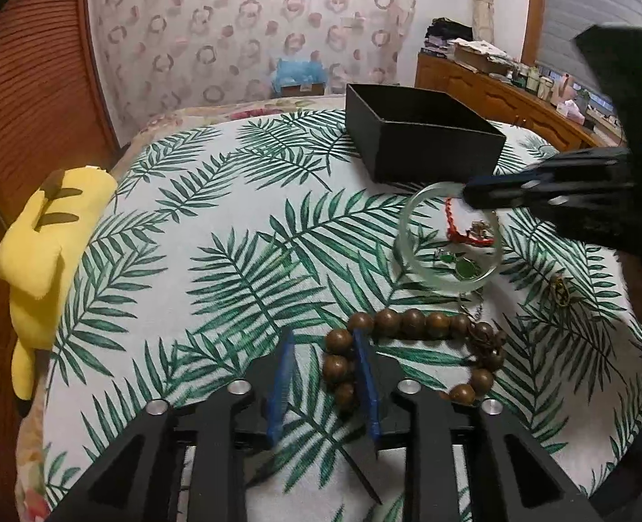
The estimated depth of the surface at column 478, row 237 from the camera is 0.184 m.
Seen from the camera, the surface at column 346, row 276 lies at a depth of 0.163 m.
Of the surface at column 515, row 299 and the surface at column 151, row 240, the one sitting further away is the surface at column 151, row 240.
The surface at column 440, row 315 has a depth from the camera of 0.133 m.
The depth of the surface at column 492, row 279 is 0.161 m.
